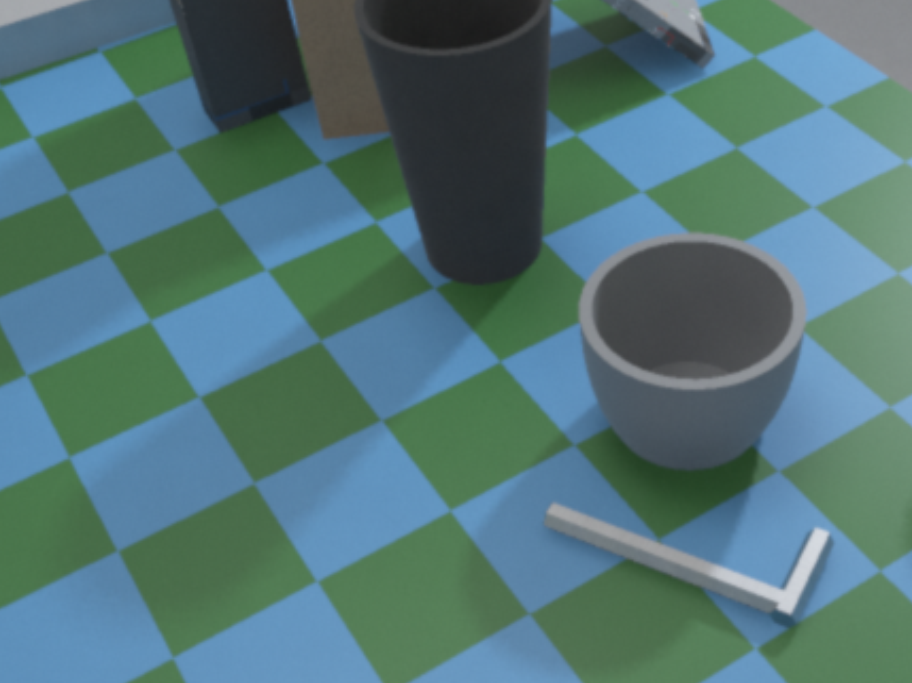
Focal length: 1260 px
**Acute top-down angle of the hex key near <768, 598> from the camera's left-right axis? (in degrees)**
Around 31 deg

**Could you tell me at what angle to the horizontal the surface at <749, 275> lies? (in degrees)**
Around 88 deg

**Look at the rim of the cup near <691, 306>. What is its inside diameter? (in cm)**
Around 6.3 centimetres

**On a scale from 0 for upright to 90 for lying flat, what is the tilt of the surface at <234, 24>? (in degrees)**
Around 0 deg

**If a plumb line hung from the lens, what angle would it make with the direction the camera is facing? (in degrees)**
Around 46 deg

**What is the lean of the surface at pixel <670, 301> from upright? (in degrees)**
Around 10 deg

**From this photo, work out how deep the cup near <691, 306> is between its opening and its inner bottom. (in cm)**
Around 4.7 centimetres

